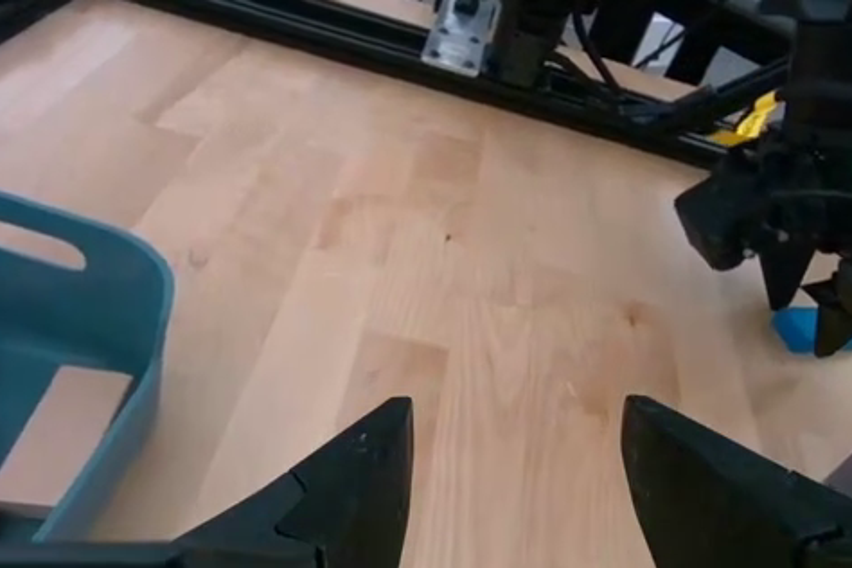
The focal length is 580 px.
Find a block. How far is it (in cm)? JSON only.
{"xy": [78, 407], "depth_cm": 23.6}
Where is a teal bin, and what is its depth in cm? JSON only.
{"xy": [53, 315], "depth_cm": 24.9}
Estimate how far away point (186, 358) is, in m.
0.281
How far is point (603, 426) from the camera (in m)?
0.314
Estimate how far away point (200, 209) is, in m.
0.350
